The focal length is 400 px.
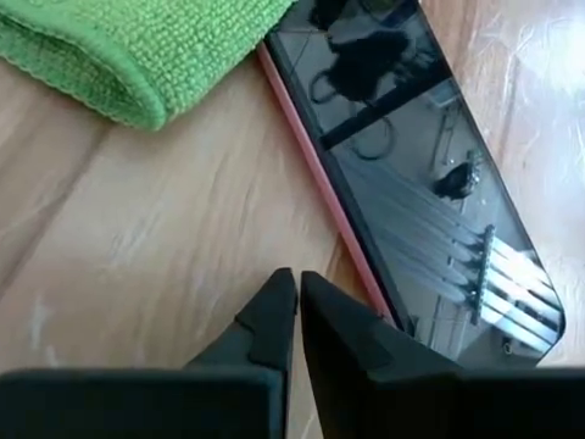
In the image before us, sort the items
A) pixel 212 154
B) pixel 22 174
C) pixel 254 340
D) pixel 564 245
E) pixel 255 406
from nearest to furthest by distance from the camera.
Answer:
pixel 255 406
pixel 254 340
pixel 22 174
pixel 212 154
pixel 564 245

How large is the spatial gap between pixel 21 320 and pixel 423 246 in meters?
0.113

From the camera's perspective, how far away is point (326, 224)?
122 millimetres

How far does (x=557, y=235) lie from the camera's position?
0.578 feet

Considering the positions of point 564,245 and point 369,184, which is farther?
point 564,245

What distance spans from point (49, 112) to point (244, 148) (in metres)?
0.051

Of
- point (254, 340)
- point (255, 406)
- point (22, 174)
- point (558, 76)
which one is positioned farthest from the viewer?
point (558, 76)

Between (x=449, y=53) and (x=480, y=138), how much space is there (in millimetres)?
41

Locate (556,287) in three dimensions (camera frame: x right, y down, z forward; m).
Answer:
(0.108, 0.028, 0.169)

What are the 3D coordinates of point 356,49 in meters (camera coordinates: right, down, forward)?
(0.021, -0.056, 0.133)

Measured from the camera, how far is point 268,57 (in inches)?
4.69

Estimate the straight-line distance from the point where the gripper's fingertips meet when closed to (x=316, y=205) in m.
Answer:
0.028

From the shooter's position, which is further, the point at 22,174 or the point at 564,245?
the point at 564,245

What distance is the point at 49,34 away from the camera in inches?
3.24

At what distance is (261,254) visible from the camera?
0.111 metres

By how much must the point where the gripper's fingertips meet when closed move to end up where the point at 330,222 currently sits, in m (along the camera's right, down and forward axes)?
(0.010, -0.019, 0.013)

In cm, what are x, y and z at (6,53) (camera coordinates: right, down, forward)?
(-6.6, -3.8, 8.6)

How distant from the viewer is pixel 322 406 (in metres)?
0.082

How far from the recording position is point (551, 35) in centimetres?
20.9

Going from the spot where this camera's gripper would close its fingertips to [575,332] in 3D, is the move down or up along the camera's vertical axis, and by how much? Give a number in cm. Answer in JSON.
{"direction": "down", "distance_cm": 2.6}

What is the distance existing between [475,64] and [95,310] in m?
0.174

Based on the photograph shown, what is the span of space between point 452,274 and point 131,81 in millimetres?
112

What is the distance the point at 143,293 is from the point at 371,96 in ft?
0.305

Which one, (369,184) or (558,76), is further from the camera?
(558,76)

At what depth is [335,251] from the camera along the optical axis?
0.122 m

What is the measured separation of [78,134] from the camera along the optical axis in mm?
95

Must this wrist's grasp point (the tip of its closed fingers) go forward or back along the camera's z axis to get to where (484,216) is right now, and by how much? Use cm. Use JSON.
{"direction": "forward", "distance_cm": 3.6}
